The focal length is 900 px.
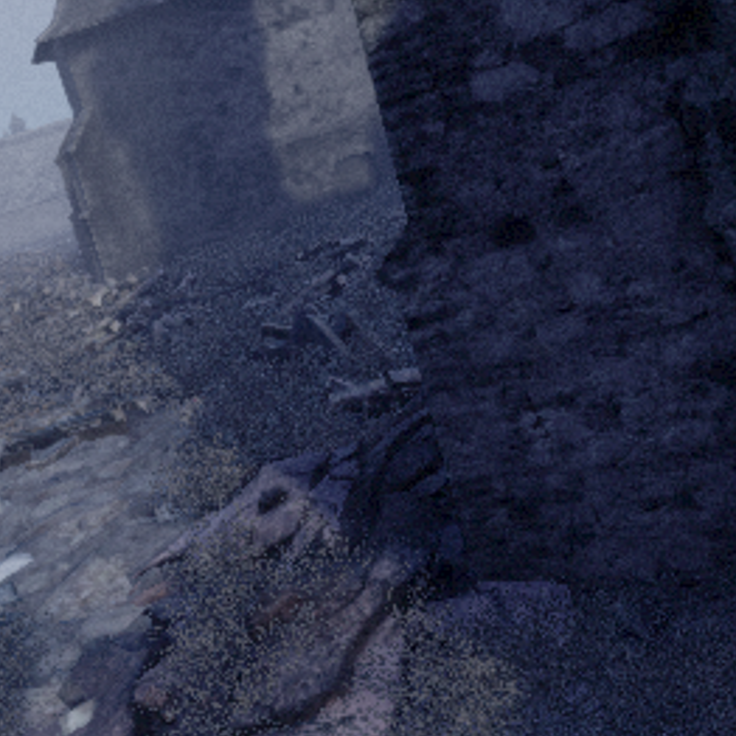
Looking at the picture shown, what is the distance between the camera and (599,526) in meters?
4.77

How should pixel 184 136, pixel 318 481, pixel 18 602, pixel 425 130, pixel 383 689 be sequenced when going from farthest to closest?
pixel 184 136, pixel 18 602, pixel 318 481, pixel 383 689, pixel 425 130

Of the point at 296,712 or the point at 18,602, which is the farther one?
the point at 18,602

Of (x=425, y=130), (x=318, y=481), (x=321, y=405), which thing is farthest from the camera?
(x=321, y=405)

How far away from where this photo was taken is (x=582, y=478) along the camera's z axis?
470 centimetres

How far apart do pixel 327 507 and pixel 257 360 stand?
526cm

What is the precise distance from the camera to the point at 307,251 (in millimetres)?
17510

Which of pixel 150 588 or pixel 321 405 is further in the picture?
pixel 321 405

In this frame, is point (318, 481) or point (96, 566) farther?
point (96, 566)

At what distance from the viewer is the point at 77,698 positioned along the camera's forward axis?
5.83 metres

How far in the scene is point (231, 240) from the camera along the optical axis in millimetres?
24520

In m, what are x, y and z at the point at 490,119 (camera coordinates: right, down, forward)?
(0.57, -1.18, 4.14)

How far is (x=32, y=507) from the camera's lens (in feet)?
31.3

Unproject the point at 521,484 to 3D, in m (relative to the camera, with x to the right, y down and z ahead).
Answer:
(0.75, 0.55, 4.79)

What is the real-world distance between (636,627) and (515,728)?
80 cm

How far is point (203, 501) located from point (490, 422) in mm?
3606

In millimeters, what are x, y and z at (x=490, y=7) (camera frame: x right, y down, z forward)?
(557, -1657, 3956)

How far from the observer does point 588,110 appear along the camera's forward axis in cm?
404

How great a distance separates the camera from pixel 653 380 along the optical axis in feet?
14.6

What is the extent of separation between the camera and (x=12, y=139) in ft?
242

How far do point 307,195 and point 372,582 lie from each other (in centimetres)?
2104

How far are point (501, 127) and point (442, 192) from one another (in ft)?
1.36

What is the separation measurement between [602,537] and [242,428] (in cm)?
497
